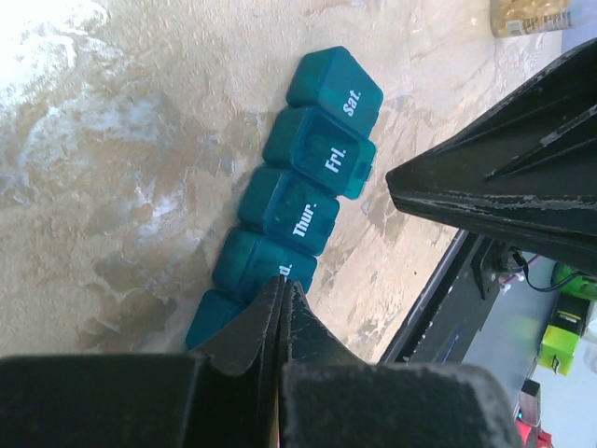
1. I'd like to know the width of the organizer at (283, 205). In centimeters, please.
About 2.8 centimeters, judging by the image.
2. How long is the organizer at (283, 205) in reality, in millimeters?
Around 43 millimeters long.
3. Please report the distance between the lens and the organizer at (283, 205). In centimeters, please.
14.9 centimeters.
